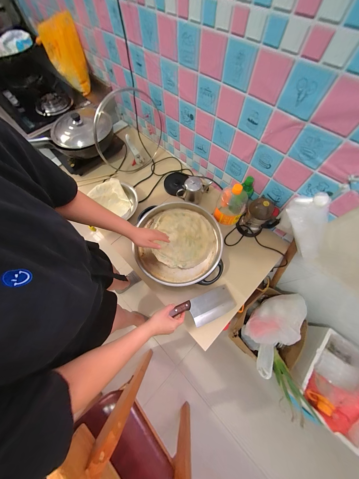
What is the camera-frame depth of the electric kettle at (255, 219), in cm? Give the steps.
Opposite edges: (236, 227), (277, 207)
Actual size parallel to the image plane: about 20.2 cm
Size in the image = sqrt((277 - 236)^2 + (227 - 207)^2) = 46 px
Focal length: about 160 px
Depth = focal length * actual size / size in the image = 160 * 20.2 / 46 = 70.3 cm
